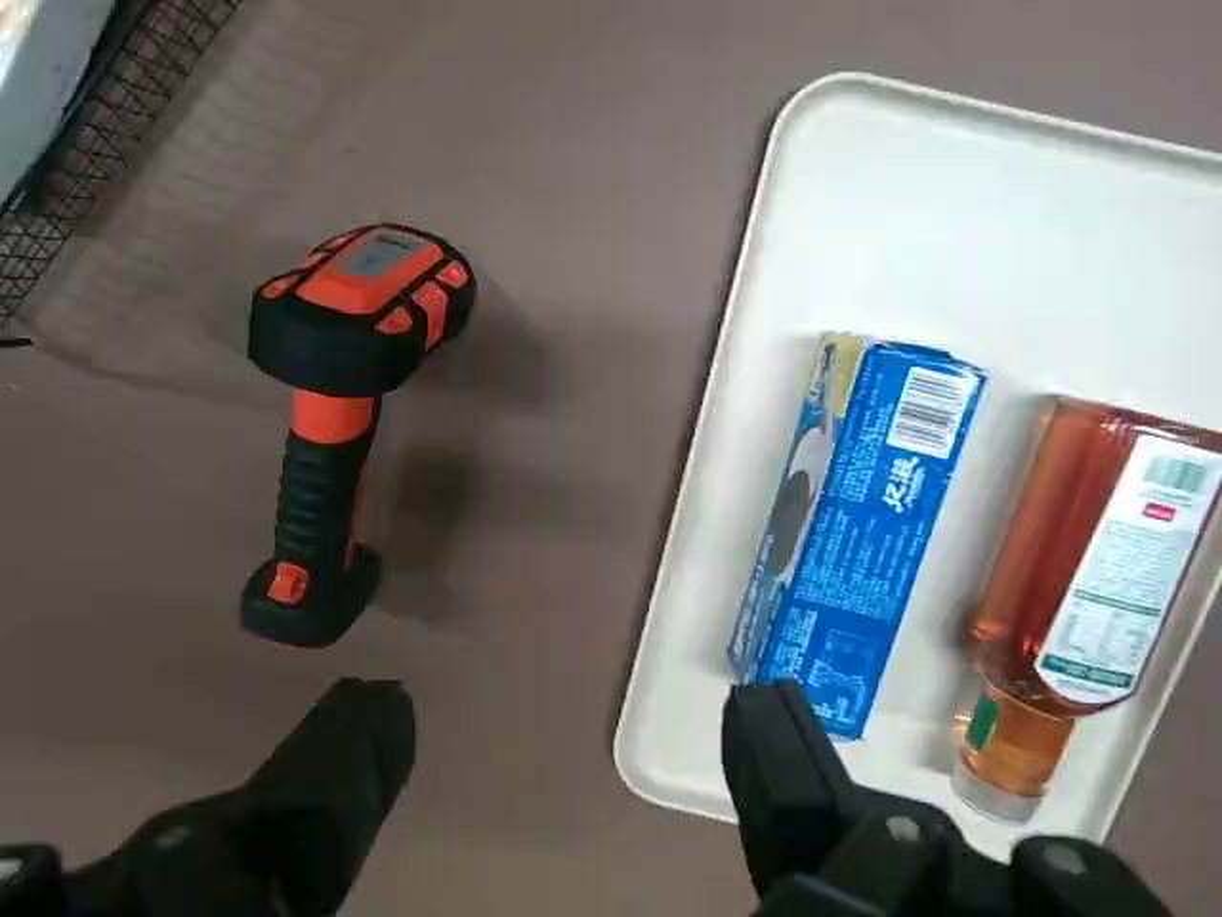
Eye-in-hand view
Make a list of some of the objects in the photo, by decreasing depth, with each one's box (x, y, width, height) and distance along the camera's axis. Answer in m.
black wire mesh basket: [0, 0, 242, 338], 0.350 m
white tray: [615, 75, 607, 783], 0.338 m
amber liquid bottle: [953, 399, 269, 422], 0.305 m
orange black cordless tool: [241, 224, 234, 424], 0.290 m

